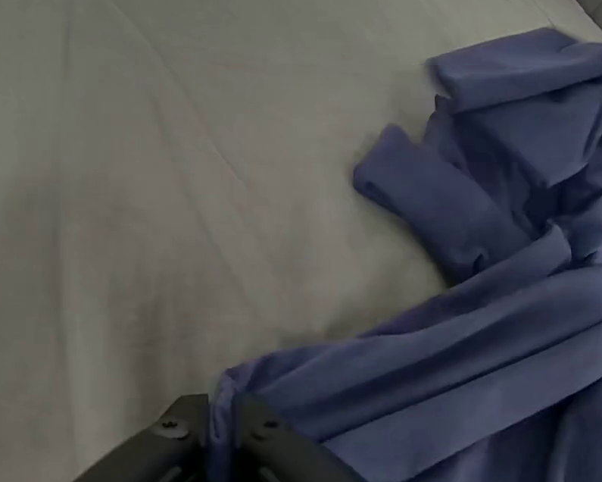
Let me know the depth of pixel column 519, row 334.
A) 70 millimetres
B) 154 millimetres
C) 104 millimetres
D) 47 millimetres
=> B)
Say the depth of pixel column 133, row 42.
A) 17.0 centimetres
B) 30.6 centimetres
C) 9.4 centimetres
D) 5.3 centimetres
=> A)
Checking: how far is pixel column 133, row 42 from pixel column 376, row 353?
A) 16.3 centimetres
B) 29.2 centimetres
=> A)
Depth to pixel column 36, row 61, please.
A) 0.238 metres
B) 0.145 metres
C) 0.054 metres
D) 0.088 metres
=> B)
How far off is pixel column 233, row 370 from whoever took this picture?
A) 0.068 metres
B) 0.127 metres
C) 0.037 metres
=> B)
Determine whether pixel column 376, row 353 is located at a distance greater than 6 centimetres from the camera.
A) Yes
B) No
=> A)
